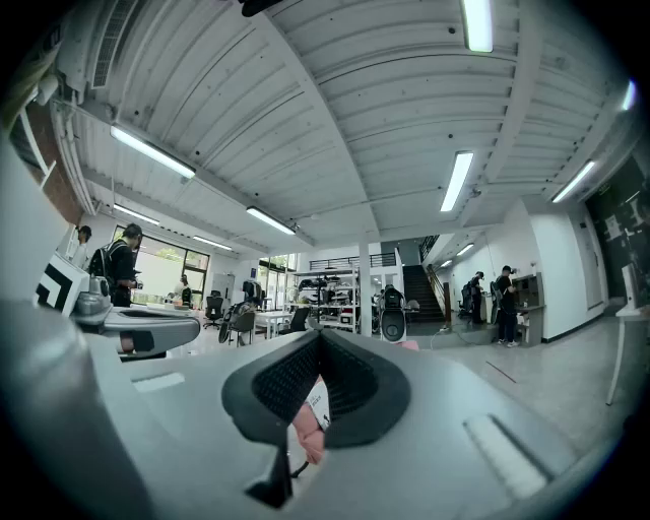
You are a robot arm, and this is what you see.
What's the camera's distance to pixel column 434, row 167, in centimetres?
172.4 cm
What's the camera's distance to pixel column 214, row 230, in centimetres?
368.4 cm
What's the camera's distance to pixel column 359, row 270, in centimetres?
369.2 cm
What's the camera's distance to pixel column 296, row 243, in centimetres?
465.5 cm
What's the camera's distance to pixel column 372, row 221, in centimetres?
302.7 cm
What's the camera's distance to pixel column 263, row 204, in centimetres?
281.0 cm
